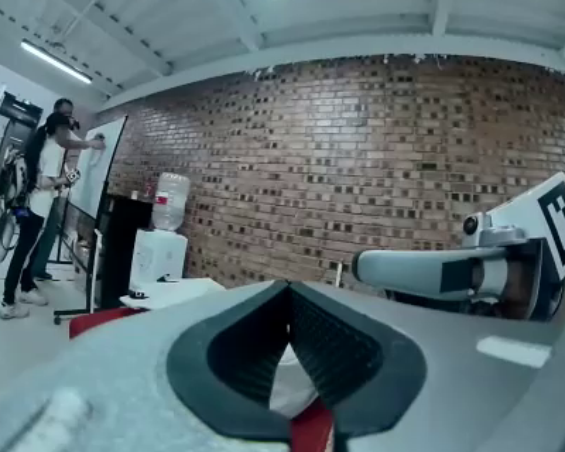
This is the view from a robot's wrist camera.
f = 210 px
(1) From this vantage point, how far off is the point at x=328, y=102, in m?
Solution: 1.330 meters.
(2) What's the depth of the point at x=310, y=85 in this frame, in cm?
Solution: 138.5 centimeters.
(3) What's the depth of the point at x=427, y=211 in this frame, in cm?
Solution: 110.2 centimeters.
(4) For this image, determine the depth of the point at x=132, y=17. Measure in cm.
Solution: 127.7 centimeters.
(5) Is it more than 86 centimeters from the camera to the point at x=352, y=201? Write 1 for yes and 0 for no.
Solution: 1
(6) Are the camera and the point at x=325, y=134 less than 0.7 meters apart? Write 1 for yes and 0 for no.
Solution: 0
